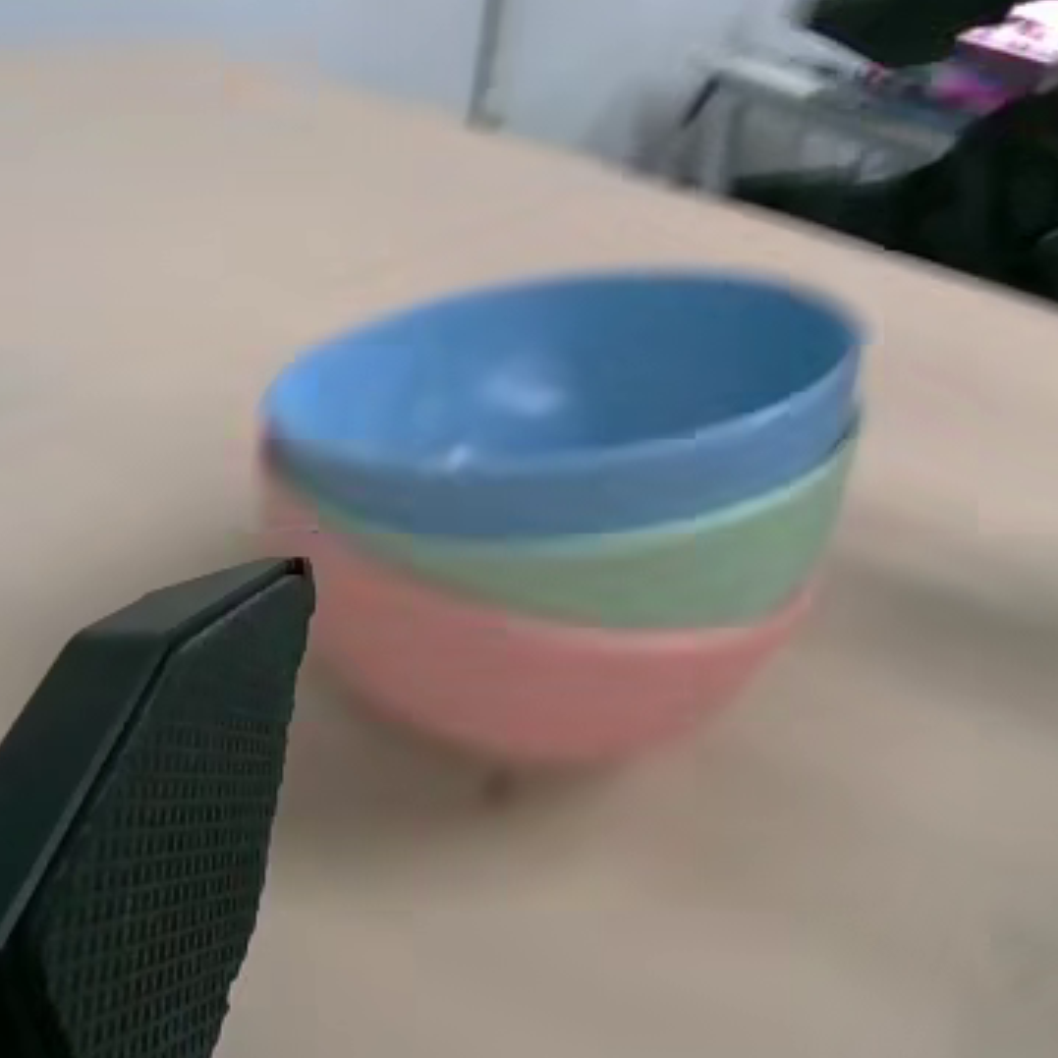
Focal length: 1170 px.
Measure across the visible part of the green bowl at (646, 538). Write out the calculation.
Real size: about 9.7 cm
Endpoints: (378, 558), (831, 525)
Size in the image = sqrt((831 - 378)^2 + (558 - 525)^2) = 454 px
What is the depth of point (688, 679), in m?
0.237
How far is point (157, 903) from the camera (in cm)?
6.9
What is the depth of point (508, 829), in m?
0.255
